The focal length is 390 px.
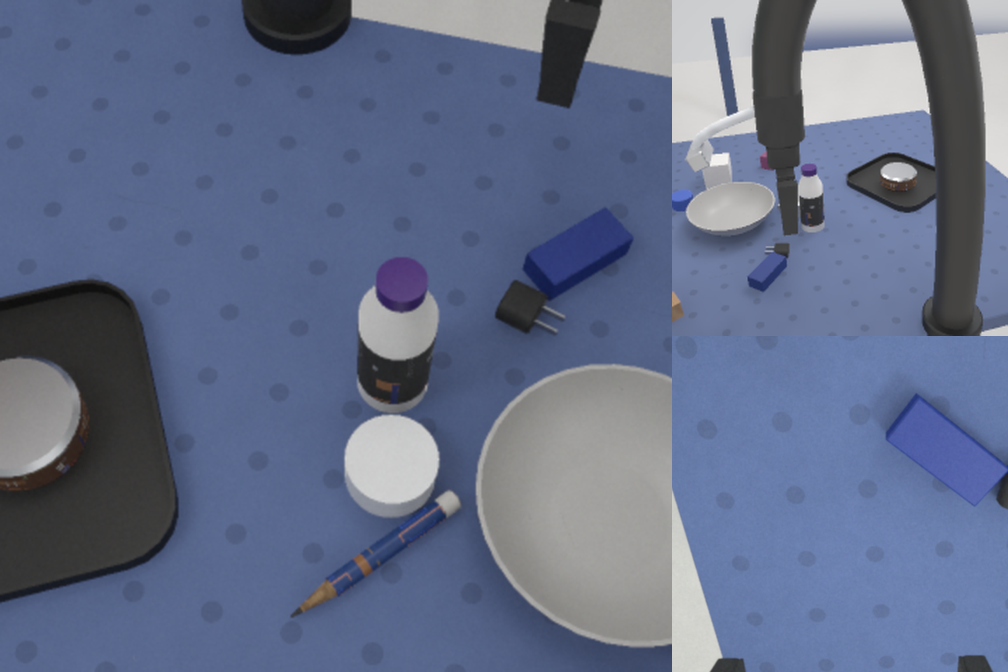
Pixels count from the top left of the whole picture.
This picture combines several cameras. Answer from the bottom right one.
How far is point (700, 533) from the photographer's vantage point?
29.9 cm

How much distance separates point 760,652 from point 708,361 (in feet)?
0.755

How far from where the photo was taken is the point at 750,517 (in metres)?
0.289

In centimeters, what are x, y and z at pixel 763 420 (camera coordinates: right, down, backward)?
(-5.0, -5.5, -26.2)

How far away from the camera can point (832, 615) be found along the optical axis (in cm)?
31.4

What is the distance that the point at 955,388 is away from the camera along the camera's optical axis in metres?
0.240

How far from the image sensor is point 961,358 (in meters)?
0.233

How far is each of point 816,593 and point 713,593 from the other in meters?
0.082

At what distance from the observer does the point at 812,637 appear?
324mm

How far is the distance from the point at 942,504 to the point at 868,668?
158 millimetres

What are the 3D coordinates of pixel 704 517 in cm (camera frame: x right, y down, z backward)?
(-9.8, 1.0, -29.3)

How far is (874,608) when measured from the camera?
30.7cm

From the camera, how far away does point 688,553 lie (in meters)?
1.196
